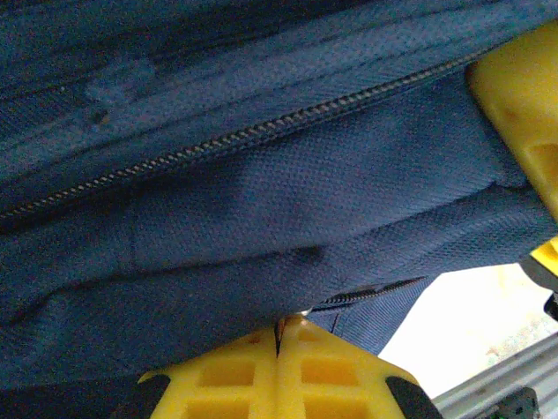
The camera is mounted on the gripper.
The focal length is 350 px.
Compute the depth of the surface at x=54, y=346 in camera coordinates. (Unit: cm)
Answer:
About 6.9 cm.
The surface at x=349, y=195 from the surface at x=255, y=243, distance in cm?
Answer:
About 2.1 cm.
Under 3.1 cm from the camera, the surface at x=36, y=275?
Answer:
No.
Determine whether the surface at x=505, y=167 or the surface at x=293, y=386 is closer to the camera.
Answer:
The surface at x=293, y=386.
